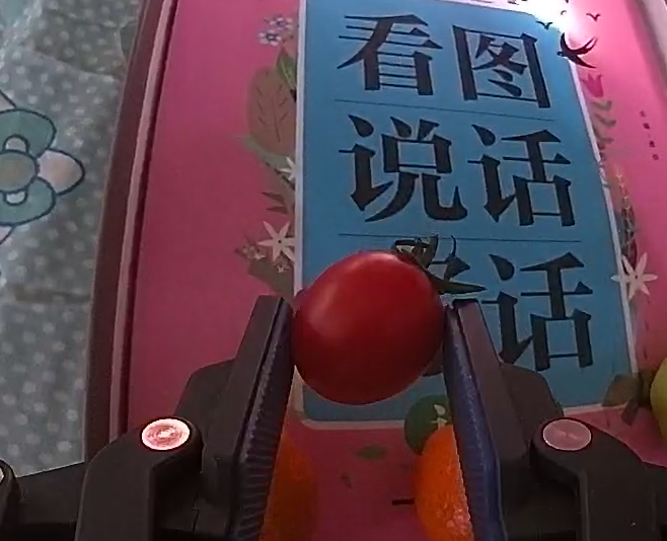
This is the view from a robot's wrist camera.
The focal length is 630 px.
**Question:** Which object lies further away from the lens, pixel x=343, y=250 or pixel x=524, y=520?
**Answer:** Pixel x=343, y=250

**Question:** pixel x=634, y=240 further from lens than pixel x=58, y=458
(Y/N)
**Answer:** Y

**Question:** Which is nearer in depth, pixel x=346, y=323 or pixel x=323, y=148?
**Answer:** Pixel x=346, y=323

**Question:** What's the distance from my viewpoint to pixel x=280, y=0?
**Answer:** About 213 mm

